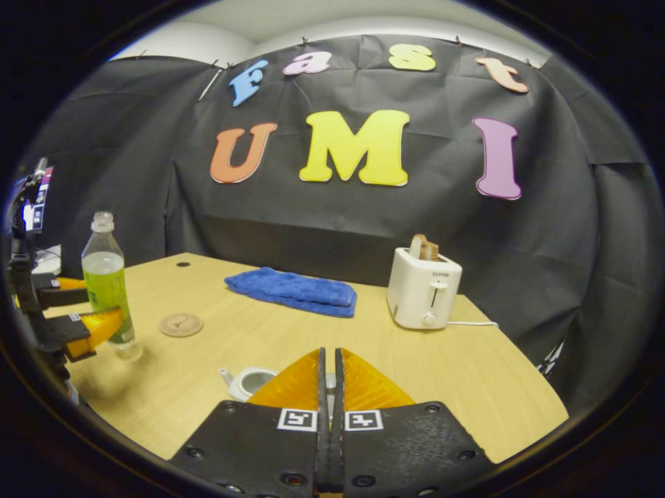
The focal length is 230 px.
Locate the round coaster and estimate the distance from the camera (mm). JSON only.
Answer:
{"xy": [181, 324], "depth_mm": 339}

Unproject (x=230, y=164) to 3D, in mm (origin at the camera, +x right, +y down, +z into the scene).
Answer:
(-420, -399, 775)

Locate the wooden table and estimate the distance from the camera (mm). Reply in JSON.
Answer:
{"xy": [277, 346], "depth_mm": 347}

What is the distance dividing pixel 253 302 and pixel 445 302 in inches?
17.58

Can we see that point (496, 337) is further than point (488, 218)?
No

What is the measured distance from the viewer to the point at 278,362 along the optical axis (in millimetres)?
299

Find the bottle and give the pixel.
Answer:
(107,283)

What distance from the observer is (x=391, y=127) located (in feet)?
1.914

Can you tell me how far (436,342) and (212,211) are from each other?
92.6cm

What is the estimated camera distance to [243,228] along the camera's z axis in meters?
0.782

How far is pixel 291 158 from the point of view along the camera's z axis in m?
0.710

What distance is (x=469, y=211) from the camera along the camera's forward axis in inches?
21.46

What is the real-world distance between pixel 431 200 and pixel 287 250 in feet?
1.647

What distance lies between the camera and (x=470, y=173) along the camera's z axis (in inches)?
20.23

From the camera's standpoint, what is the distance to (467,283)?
605 millimetres

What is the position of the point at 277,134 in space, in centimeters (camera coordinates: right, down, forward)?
(-21.0, -49.7, 71.6)

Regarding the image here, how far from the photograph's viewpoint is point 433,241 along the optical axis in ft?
1.985

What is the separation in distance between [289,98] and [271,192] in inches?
18.60

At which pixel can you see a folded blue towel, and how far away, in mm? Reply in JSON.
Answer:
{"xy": [291, 290], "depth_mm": 555}

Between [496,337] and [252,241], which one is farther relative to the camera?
[252,241]

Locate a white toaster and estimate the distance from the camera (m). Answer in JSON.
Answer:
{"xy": [424, 289], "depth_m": 0.412}

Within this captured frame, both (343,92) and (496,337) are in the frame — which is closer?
(496,337)
